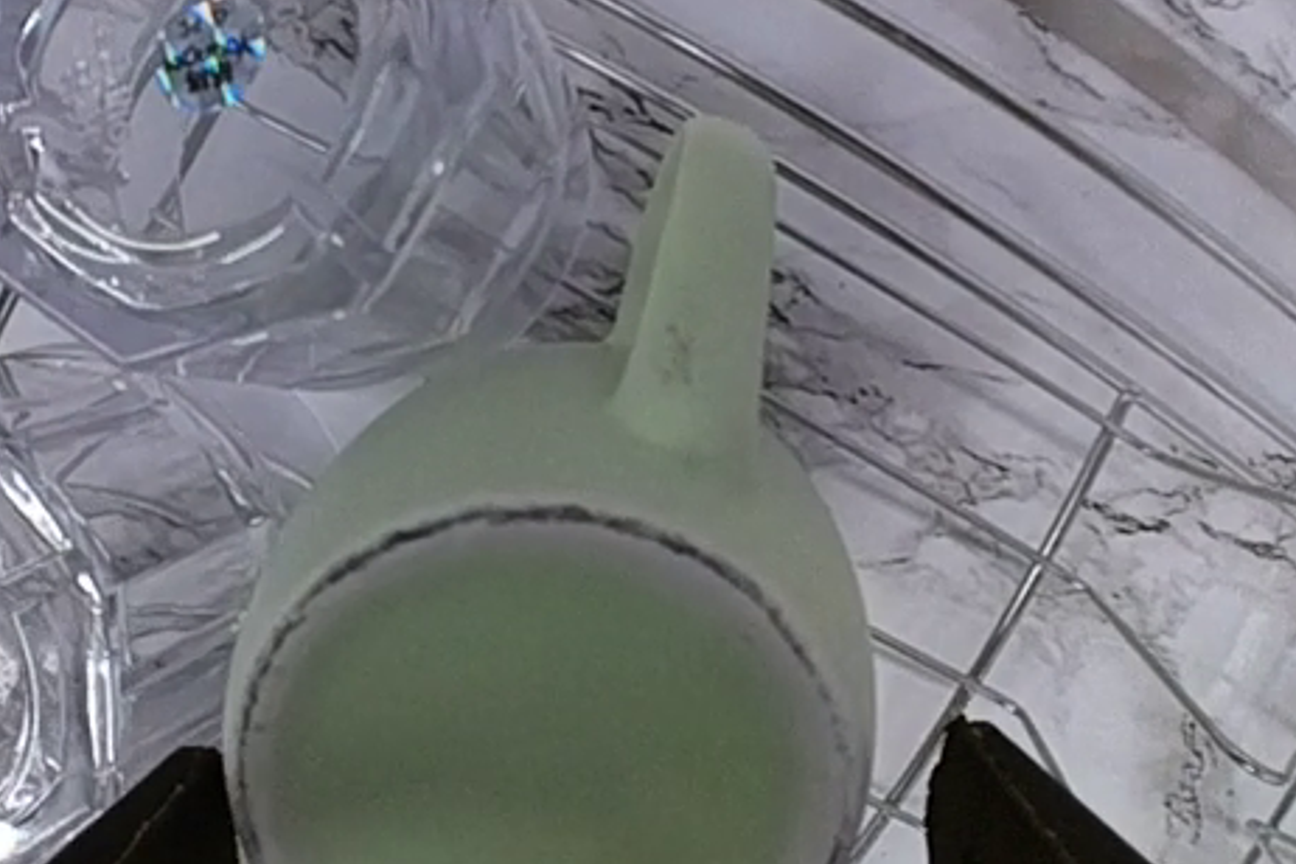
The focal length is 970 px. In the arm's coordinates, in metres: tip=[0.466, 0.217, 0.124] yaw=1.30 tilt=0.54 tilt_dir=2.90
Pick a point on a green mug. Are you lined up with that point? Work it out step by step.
Green mug: at (551, 699)
Spot straight below the gripper: (585, 796)
Gap right in the image ≈ -0.004 m
Gap up in the image ≈ 0.018 m
Image right, in the arm's axes = (cos(yaw), sin(yaw)) = (cos(1.30), sin(1.30)) = (0.267, 0.964)
Image up, in the arm's axes = (-sin(yaw), cos(yaw)) = (-0.964, 0.267)
Move = gap right * image right + gap up * image up = -0.004 * (0.267, 0.964) + 0.018 * (-0.964, 0.267) = (-0.018, 0.001) m
New position = tip + move = (0.466, 0.217) + (-0.018, 0.001) = (0.448, 0.218) m
Length of the move = sqrt((-0.018)^2 + 0.001^2) = 0.018 m
Lined up (within 0.02 m)? 0.018 < 0.02, so yes
